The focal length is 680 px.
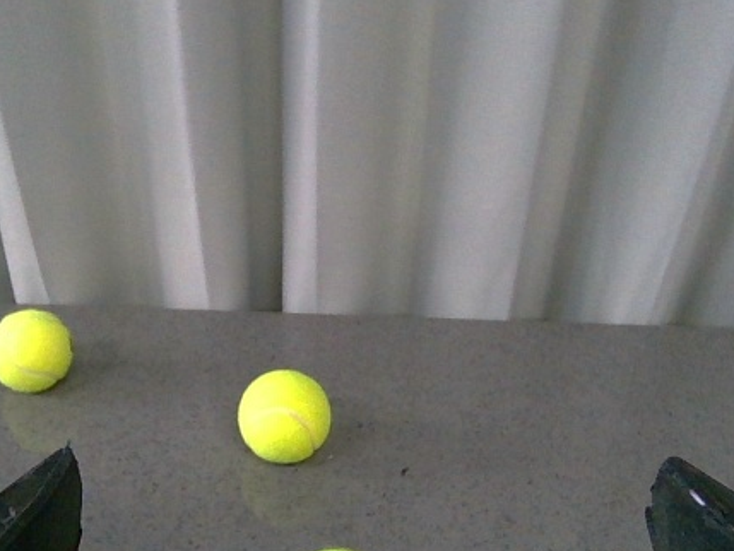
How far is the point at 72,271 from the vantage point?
68.1cm

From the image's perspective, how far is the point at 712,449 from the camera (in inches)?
21.74

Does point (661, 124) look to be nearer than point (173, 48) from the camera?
No

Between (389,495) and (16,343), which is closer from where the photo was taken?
(389,495)

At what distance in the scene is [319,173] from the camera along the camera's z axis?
0.623 meters

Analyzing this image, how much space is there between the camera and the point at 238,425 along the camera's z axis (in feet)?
1.746

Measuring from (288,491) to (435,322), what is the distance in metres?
0.286

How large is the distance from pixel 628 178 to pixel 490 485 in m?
0.341

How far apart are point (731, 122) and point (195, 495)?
55.7 centimetres

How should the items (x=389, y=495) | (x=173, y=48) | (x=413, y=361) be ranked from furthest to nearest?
(x=413, y=361), (x=173, y=48), (x=389, y=495)

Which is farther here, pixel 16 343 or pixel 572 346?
pixel 572 346

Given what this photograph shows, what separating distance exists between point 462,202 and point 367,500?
31.4 cm

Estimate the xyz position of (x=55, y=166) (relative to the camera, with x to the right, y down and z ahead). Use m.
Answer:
(-0.294, -0.103, 0.624)

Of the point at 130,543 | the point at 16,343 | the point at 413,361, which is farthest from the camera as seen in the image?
the point at 413,361

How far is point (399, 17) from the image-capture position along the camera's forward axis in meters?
0.595

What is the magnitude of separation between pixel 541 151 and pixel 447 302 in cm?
17.5

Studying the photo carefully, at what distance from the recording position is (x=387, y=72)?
61.3cm

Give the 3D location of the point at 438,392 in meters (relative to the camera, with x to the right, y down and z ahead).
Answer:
(0.062, 0.102, 0.596)

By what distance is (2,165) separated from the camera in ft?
1.957

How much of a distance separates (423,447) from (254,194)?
299 mm

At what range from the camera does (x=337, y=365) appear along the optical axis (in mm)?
621

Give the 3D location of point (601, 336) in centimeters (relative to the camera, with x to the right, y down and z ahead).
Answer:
(23.2, 6.2, 70.3)

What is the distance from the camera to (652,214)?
0.675 m
